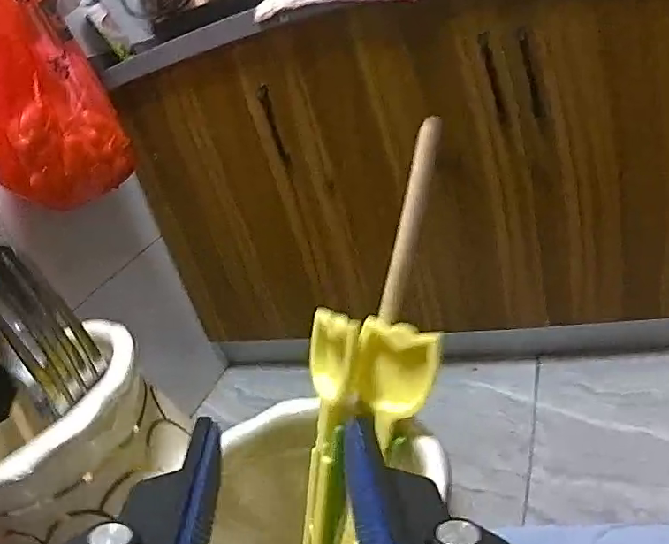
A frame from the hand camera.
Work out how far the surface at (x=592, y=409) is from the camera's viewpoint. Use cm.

91.3

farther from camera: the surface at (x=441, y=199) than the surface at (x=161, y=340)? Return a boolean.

false

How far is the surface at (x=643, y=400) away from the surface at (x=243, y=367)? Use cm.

94.3

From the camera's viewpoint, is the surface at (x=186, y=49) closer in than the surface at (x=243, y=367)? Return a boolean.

true

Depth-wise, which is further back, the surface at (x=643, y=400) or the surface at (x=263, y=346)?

surface at (x=263, y=346)

